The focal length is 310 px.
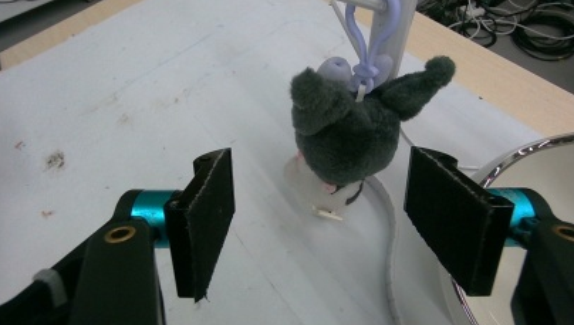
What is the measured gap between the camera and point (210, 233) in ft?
0.277

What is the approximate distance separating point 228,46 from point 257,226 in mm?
214

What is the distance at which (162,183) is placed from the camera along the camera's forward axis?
0.267 metres

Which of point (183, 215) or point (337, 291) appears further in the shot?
point (337, 291)

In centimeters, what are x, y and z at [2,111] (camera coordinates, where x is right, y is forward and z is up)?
(-31.1, 33.6, 5.6)

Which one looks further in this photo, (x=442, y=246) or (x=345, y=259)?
(x=345, y=259)

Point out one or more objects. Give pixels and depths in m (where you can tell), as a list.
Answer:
- dark grey plush toy (347,134): 0.159 m
- white cable (390,237)
- round chrome-rimmed mirror (534,151)

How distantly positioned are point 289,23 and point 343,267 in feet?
0.889

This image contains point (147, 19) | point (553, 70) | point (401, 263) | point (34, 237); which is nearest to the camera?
point (401, 263)

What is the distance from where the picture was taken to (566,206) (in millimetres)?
171

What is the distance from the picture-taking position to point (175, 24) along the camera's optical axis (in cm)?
37.7

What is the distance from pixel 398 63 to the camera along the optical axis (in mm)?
172

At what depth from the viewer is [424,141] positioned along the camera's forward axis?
257mm

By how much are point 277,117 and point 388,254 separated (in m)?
0.151

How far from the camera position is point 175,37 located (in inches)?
14.33

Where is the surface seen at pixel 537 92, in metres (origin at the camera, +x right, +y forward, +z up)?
(0.238, 0.290, 0.066)

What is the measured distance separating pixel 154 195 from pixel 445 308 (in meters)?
0.188

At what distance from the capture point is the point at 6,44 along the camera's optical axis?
56.99 inches
